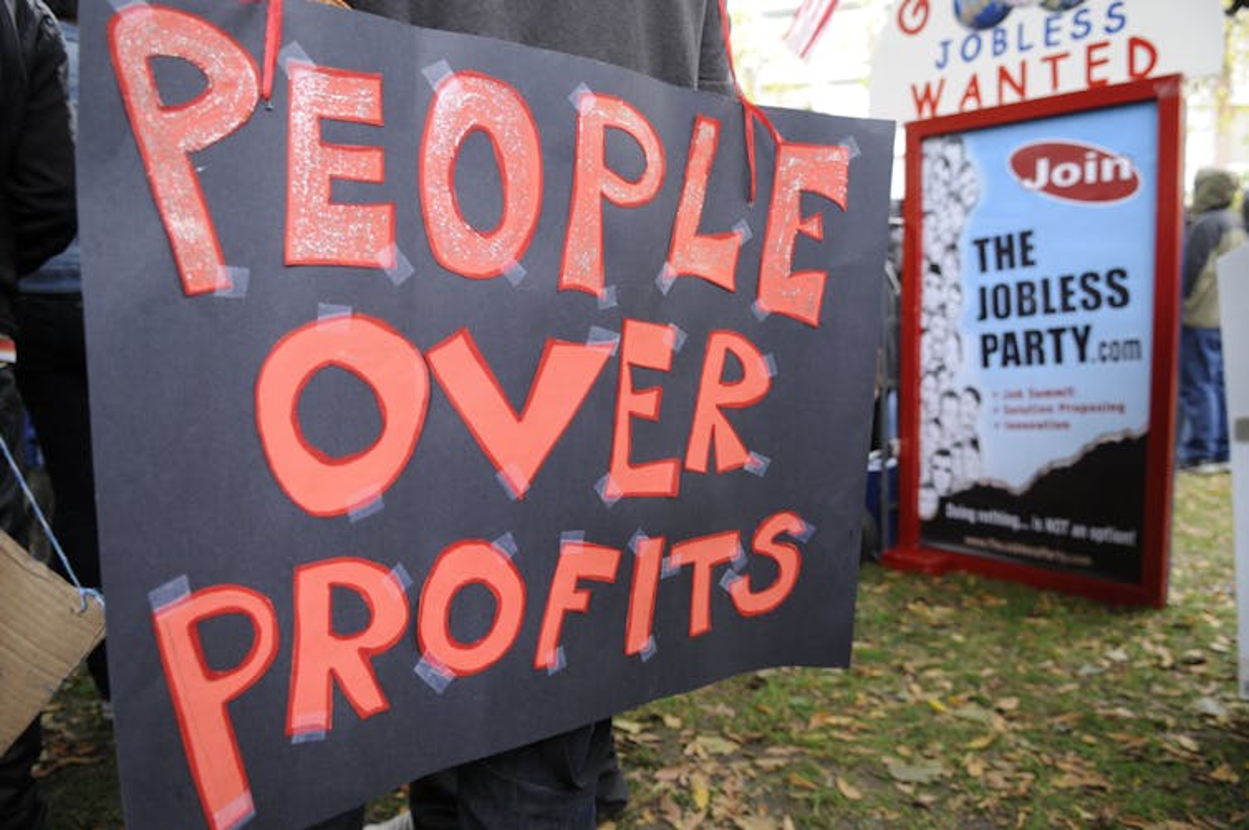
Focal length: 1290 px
depth order pixel (441, 585) vs the poster stand - farther ... the poster stand
more distant of pixel (376, 408) / pixel (974, 40) ... pixel (974, 40)
the red sign frame depth from viewpoint ... 4.40m
pixel (423, 52) range from camera ... 2.14m
